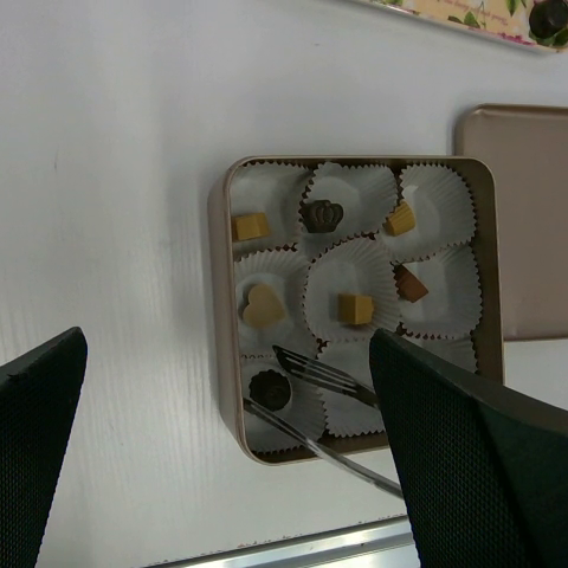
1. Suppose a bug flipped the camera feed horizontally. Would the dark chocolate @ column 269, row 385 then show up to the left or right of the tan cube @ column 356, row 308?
right
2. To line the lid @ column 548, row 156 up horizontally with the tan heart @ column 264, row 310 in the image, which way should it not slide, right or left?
right
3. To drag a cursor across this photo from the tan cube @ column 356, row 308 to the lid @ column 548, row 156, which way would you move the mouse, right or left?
right
